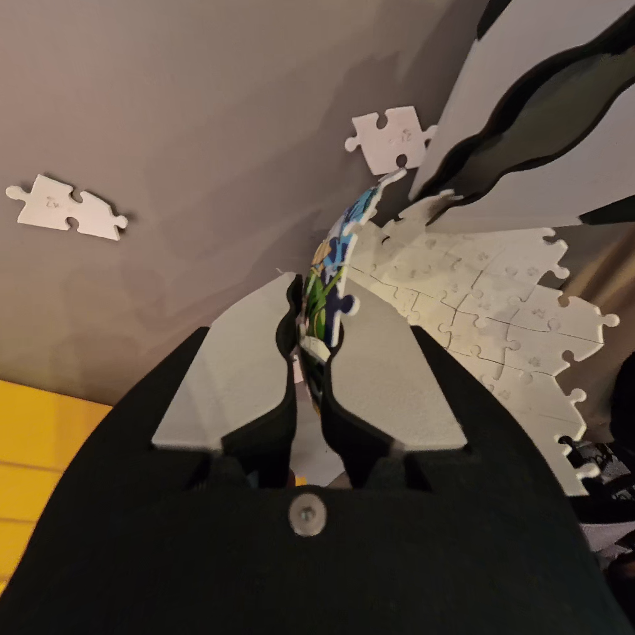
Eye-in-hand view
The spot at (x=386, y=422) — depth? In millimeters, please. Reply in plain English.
The distance between the lens and the spot at (x=386, y=422) is 69 millimeters.
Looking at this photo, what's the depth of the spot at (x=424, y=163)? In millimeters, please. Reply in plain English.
The range from the camera to the spot at (x=424, y=163) is 126 millimeters.
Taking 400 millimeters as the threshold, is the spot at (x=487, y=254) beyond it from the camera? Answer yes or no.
No
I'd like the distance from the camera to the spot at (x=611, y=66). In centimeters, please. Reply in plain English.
The distance between the lens and the spot at (x=611, y=66) is 13.0 centimeters.
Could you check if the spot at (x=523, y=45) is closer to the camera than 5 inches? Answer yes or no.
Yes
